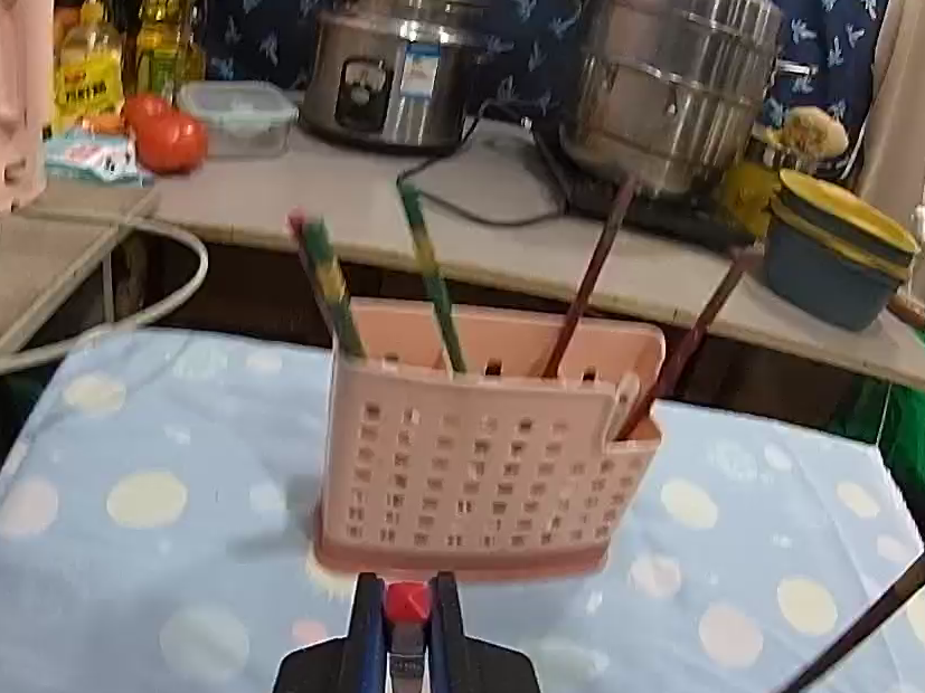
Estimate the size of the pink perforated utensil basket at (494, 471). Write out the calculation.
Actual span ≈ 15.8 cm
Opposite edges: (480, 578), (504, 311)
Span in pixels = sqrt((504 - 480)^2 + (578 - 311)^2) = 268 px
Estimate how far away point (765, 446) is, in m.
0.564
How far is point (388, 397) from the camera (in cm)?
32.0
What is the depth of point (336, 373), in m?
0.318
